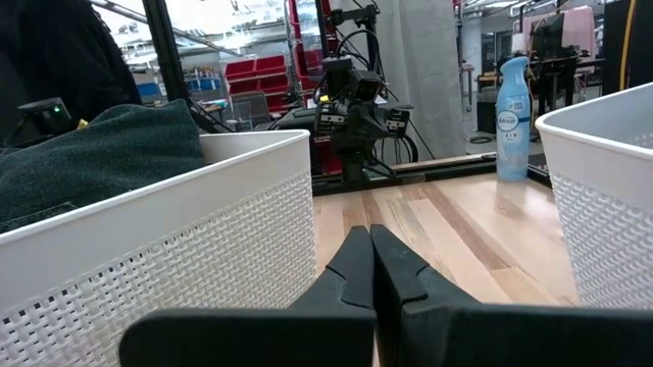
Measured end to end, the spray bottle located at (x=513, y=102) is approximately 243 millimeters.
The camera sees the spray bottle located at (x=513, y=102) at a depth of 643 millimeters.
